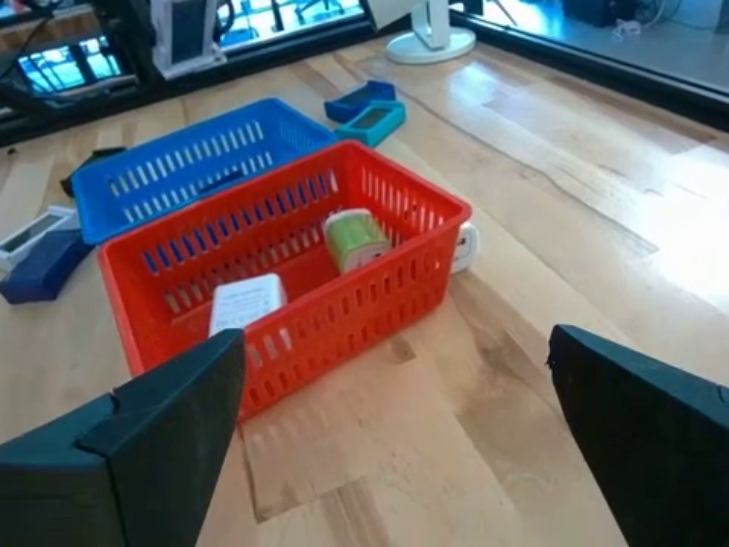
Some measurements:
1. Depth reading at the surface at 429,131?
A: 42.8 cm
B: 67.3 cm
A: 42.8 cm
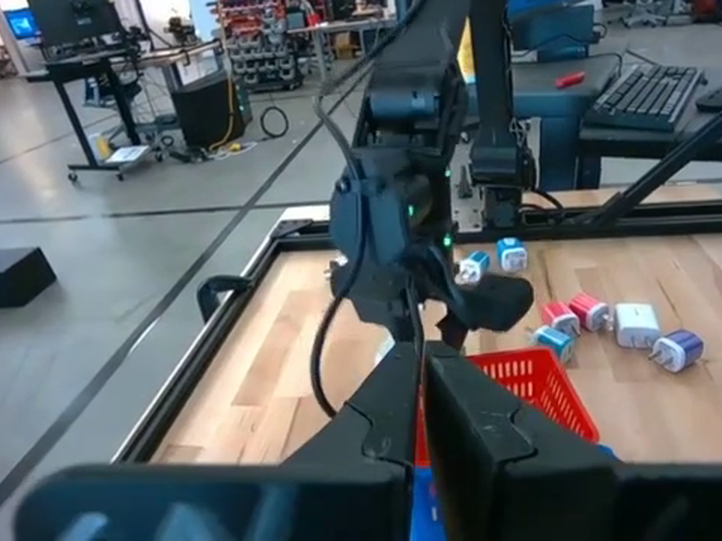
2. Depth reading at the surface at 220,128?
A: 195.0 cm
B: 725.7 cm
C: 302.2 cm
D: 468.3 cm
D: 468.3 cm
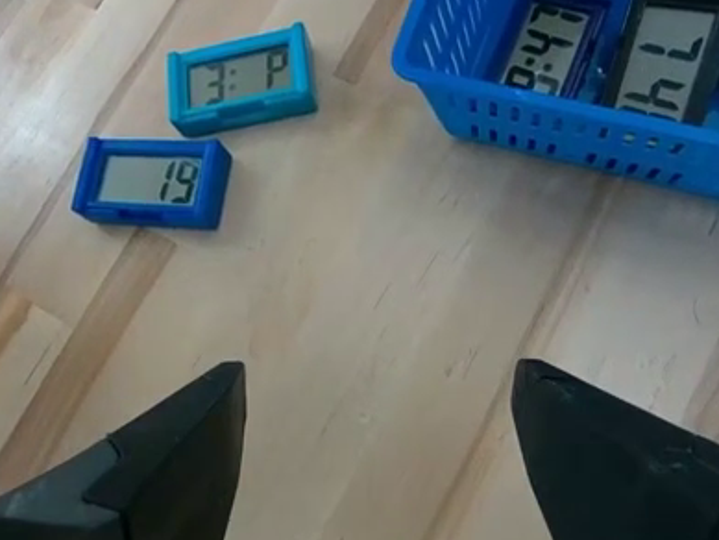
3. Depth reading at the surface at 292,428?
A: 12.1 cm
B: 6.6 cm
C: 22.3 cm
C: 22.3 cm
